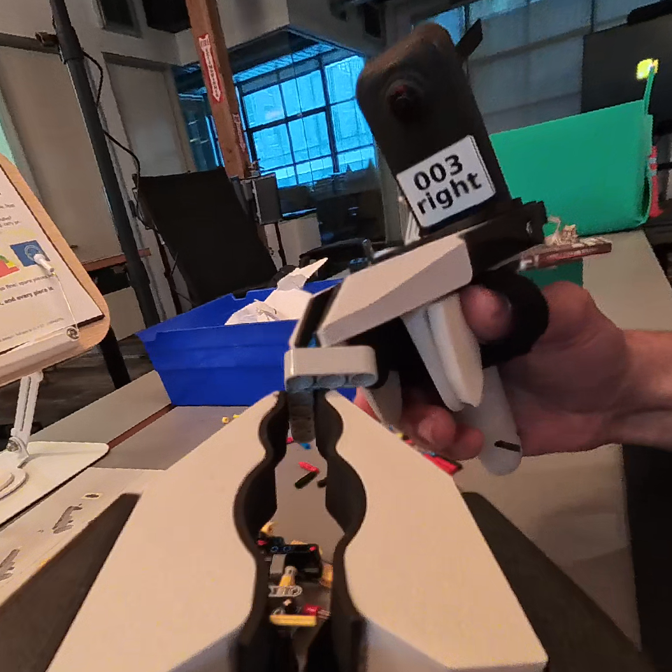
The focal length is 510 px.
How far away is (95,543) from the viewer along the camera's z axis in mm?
77

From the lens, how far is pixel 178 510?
85mm

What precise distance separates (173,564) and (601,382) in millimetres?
216

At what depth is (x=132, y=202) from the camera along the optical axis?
16.627ft

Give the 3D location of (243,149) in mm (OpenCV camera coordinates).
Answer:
(-816, -1495, 4732)

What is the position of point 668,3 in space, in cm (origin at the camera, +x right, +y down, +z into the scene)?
(308.0, -298.0, 579.5)

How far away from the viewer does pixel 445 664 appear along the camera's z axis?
5.9cm

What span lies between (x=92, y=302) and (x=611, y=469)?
507 millimetres

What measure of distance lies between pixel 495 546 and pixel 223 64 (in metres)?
5.026

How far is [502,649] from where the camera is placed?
0.062 meters

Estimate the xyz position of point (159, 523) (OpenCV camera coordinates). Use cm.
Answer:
(-3.1, 3.2, 8.2)

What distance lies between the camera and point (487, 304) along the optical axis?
0.601 ft

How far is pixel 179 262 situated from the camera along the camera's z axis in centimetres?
143.8

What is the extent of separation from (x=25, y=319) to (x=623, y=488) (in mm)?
517

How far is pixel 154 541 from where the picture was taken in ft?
0.255

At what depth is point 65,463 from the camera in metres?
0.528
